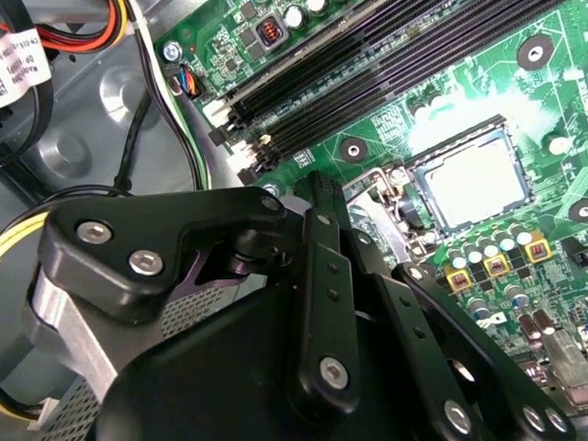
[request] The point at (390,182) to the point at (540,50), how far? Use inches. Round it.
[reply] 3 inches
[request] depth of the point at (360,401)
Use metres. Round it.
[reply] 0.07 metres
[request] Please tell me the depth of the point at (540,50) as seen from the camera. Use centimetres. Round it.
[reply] 13 centimetres
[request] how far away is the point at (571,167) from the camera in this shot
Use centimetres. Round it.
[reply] 15 centimetres
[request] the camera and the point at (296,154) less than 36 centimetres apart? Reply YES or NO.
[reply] YES
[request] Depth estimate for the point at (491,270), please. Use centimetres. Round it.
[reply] 17 centimetres
